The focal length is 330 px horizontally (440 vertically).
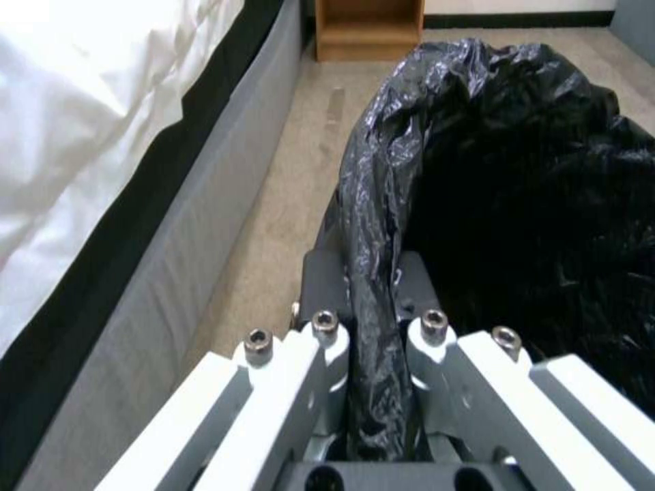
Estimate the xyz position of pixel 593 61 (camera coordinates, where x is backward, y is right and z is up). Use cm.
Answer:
(-123.2, 98.9, 51.0)

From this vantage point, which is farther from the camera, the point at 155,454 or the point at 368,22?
the point at 368,22

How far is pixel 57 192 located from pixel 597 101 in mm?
350

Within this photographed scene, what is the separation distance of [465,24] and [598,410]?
1.706 m

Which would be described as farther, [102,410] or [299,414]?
[102,410]

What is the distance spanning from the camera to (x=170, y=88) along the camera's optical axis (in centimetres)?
36.5

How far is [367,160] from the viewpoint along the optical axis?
0.381 feet

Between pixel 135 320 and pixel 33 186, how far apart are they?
0.711 feet

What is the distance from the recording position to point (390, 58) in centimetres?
129.2

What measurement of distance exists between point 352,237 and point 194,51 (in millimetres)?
397

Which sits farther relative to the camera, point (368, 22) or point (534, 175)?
point (368, 22)

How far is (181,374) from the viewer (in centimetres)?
54.8

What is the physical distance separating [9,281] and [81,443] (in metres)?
0.192

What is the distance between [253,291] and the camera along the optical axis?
2.146 ft

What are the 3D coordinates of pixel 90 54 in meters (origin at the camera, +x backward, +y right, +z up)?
(-0.261, -0.189, 0.113)

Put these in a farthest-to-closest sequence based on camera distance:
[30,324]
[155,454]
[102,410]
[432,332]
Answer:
[102,410] > [30,324] > [432,332] > [155,454]

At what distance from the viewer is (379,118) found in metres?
0.123

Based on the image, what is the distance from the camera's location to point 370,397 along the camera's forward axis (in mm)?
88

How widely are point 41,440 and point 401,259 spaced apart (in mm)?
372

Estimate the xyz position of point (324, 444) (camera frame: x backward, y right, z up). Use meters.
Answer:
(-0.095, -0.001, -0.043)

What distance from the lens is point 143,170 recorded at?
0.423m

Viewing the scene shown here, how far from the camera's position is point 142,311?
0.433 m

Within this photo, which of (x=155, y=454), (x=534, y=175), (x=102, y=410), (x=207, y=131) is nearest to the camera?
(x=155, y=454)
